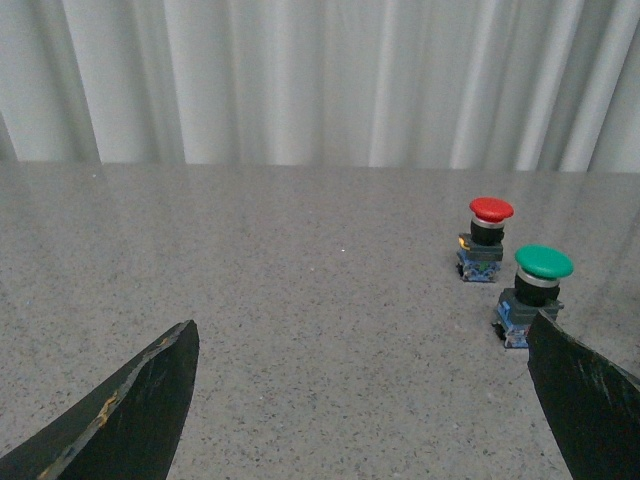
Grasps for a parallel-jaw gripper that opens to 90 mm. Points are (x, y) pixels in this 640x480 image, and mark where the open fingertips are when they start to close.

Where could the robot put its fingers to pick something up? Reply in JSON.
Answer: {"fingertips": [[492, 278], [579, 304]]}

